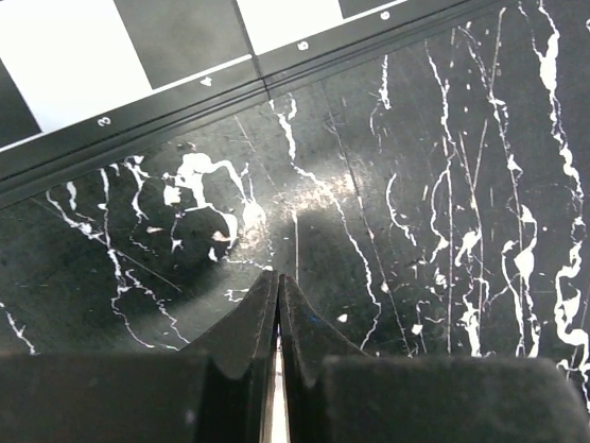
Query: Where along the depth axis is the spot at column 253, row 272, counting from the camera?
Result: 0.185 metres
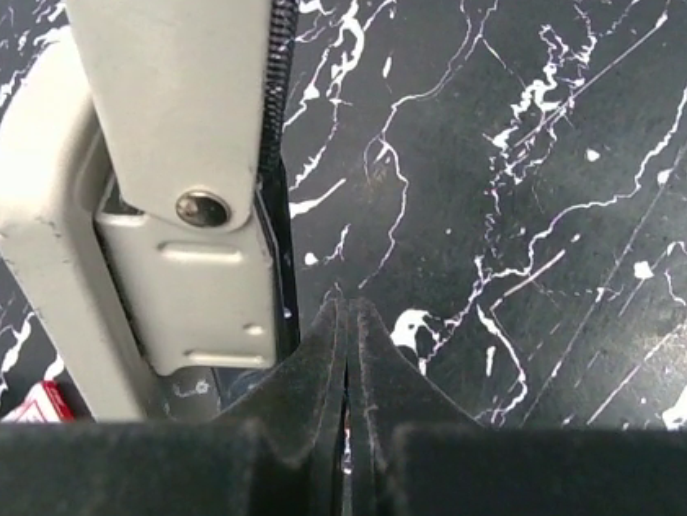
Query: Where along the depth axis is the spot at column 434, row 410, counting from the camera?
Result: 0.086 metres
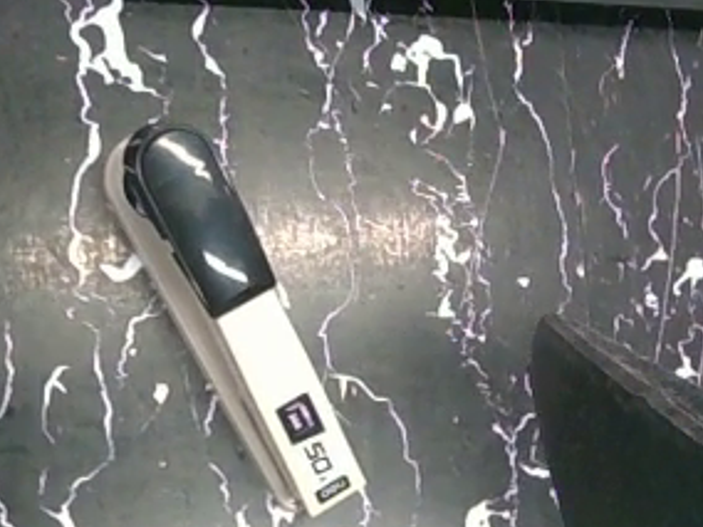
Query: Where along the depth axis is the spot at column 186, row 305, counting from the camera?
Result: 0.357 metres
